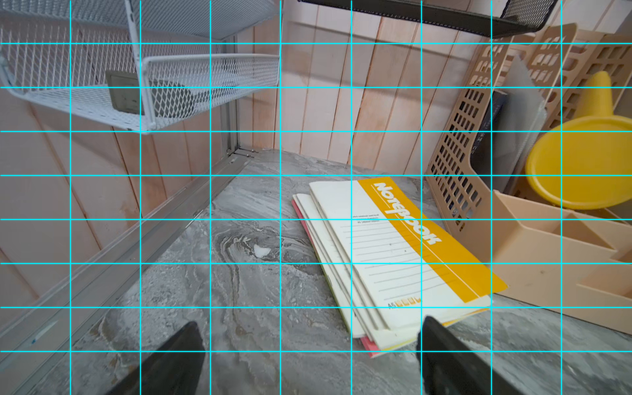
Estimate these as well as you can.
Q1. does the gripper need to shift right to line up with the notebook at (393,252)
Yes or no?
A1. Yes

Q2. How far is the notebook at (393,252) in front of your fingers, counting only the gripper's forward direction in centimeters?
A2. 12.4

